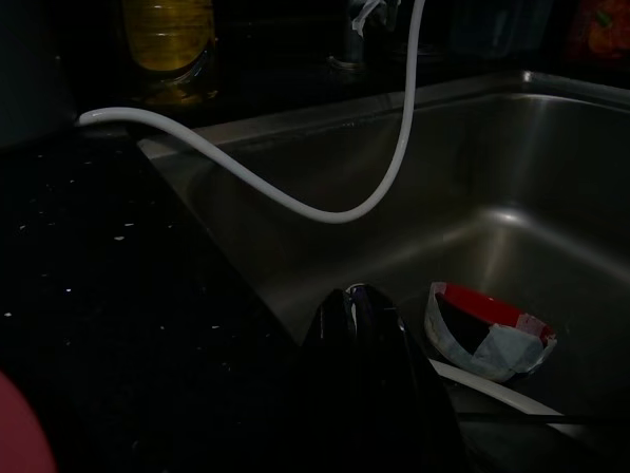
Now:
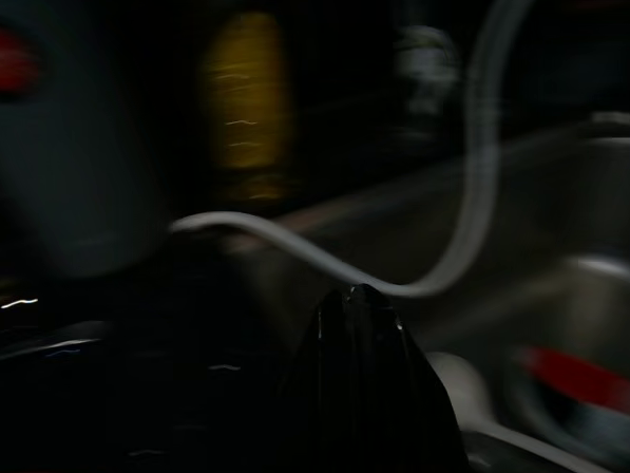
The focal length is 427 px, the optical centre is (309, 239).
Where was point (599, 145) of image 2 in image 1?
[514, 100]
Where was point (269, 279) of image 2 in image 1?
[185, 189]
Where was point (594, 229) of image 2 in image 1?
[502, 182]
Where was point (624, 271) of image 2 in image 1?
[524, 222]
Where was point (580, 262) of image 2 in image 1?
[486, 212]
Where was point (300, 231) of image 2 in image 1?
[219, 144]
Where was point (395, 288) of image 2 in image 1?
[318, 214]
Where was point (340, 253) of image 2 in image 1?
[263, 175]
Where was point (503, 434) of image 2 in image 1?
hidden
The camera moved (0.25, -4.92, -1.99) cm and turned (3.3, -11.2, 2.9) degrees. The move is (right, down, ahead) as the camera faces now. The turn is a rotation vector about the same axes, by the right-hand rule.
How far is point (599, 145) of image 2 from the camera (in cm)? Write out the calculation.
Match in image 1: (514, 100)
Lens distortion: small
With the camera's turn undone = (514, 100) rotated by (-3.3, 11.2, -2.9) degrees = (616, 98)
Disparity in y = 98 − 145 = -47 px
Pixels from centre = 98 − 239 = -141 px
Depth = (focal length × move down − pixels from centre × move ahead) ÷ disparity = (427 × (-4.92) − (-141) × (-1.99)) ÷ (-47) = (-2100.84 − 280.59) ÷ (-47) = -2381.43 ÷ (-47) = 50.7 cm
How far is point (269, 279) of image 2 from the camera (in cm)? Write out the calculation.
Match in image 1: (185, 189)
Lens distortion: small
With the camera's turn undone = (185, 189) rotated by (-3.3, 11.2, -2.9) degrees = (270, 219)
Disparity in y = 219 − 279 = -60 px
Pixels from centre = 219 − 239 = -20 px
Depth = (focal length × move down − pixels from centre × move ahead) ÷ disparity = (427 × (-4.92) − (-20) × (-1.99)) ÷ (-60) = (-2100.84 − 39.8) ÷ (-60) = -2140.64 ÷ (-60) = 35.7 cm
